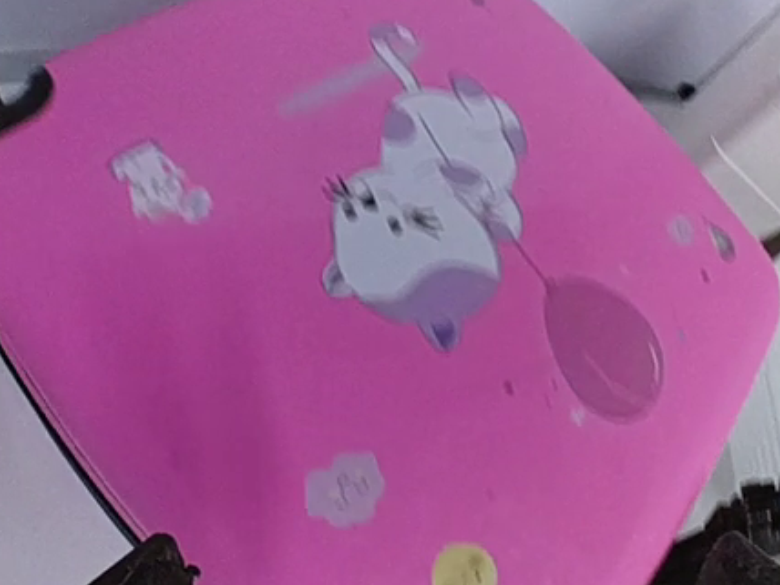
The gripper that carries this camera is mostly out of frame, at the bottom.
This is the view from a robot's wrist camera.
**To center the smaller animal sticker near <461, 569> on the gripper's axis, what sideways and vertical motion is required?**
right by 0.4 cm; down by 10.7 cm

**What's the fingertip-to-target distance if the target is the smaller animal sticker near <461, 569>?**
~13.4 cm

